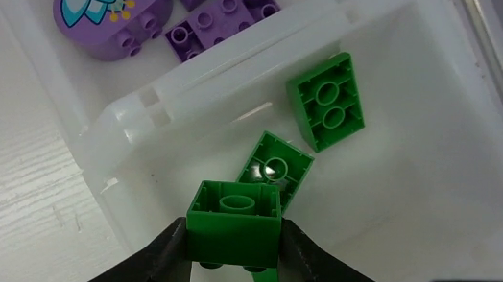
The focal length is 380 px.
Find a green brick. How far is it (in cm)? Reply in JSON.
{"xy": [232, 216], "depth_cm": 12.5}
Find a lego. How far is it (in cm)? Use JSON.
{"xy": [324, 98], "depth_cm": 19.9}
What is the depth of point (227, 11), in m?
0.20
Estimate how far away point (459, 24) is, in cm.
22.6
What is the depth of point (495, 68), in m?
0.25
